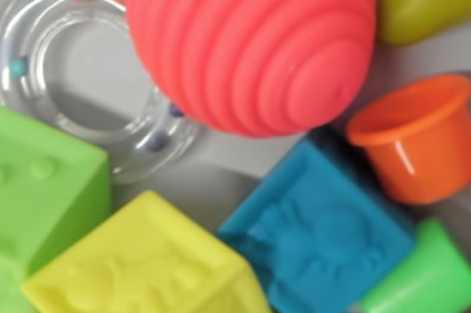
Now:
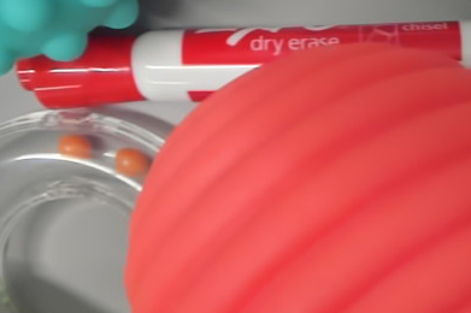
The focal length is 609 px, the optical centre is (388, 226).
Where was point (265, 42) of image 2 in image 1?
out of view
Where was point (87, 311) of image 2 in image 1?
[103, 108]
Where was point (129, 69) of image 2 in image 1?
out of view
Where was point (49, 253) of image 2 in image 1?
[73, 69]
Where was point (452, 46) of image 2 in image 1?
out of view
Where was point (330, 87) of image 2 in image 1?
out of view
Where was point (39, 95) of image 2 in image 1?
out of view
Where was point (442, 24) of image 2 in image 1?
out of view
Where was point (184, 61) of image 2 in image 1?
out of view
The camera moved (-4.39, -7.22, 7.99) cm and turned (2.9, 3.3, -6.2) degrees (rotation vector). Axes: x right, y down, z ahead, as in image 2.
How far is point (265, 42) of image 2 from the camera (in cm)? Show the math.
In image 1: out of view, so can't triangulate
Estimated depth ≈ 13.8 cm
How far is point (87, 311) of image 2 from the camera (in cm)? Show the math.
In image 1: (103, 108)
Lens distortion: small
Corrected for the turn = (103, 108) rotated by (-2.9, -3.3, 6.2) degrees = (75, 104)
Parallax in y = 104 − 311 = -207 px
Pixels from centre = 104 − 226 = -122 px
Depth = (focal length × move down − pixels from centre × move ahead) ÷ parallax = (609 × (-7.22) − (-122) × 7.99) ÷ (-207) = (-4396.98 − (-974.78)) ÷ (-207) = -3422.2 ÷ (-207) = 16.5 cm
